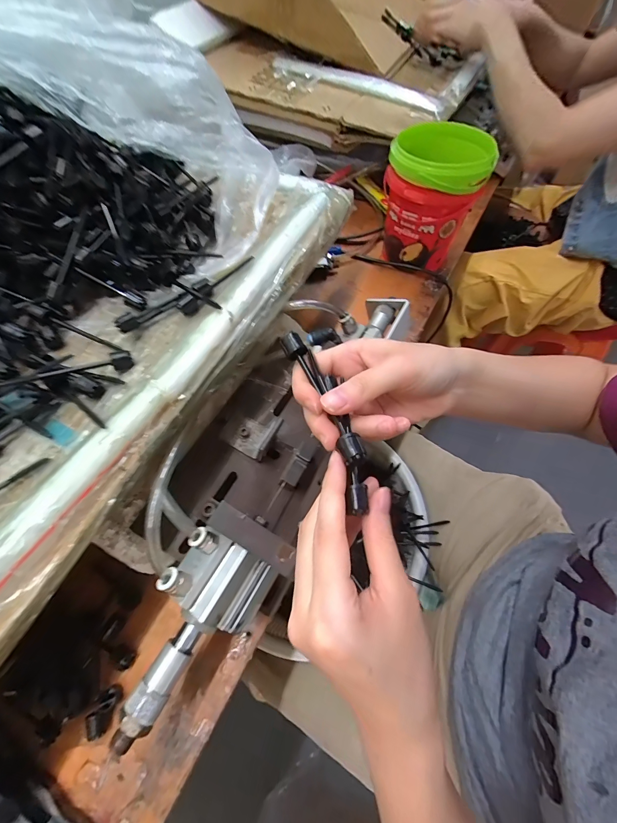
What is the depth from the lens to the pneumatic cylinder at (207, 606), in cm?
22.8
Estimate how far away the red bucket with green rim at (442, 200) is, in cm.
47.9
